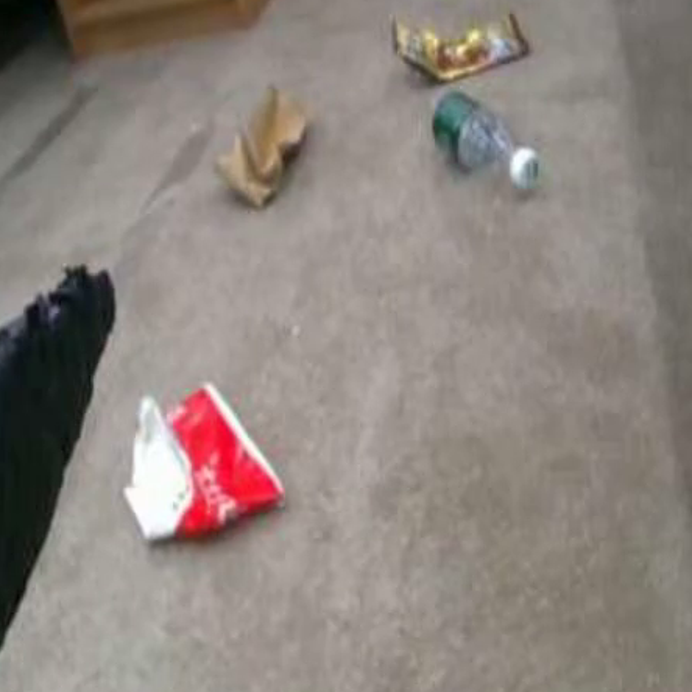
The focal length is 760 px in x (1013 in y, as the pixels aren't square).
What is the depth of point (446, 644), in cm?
51.2
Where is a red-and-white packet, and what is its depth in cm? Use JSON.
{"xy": [201, 474], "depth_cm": 64.5}
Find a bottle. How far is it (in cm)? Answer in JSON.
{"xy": [471, 131], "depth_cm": 88.8}
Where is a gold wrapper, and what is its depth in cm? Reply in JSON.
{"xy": [497, 41], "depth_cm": 112.8}
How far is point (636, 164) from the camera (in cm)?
85.5
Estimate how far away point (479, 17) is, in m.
1.251
